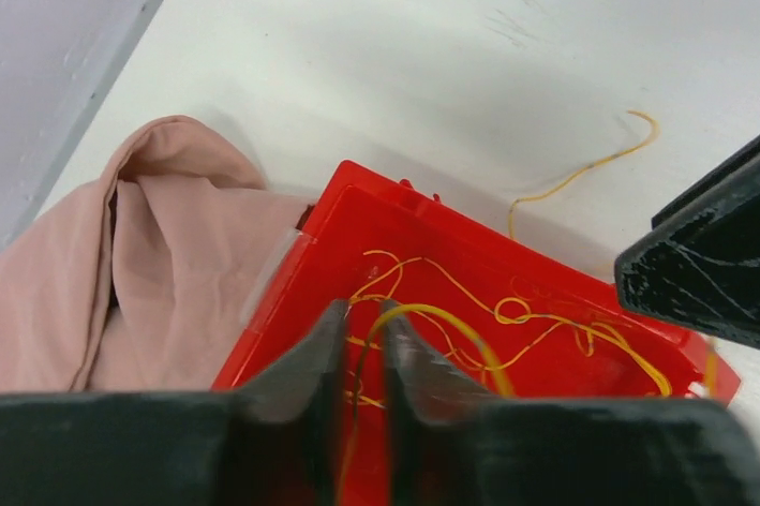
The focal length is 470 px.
How big is the gap between the gripper tips and the pink cloth located at x=32, y=333? Measure in inches. Answer in JSON.
=> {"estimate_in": 8.1}
Along the gripper's pointing direction, would the red tray located at x=373, y=213 lie beyond a 4 inches advance? Answer in JSON.
=> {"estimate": false}
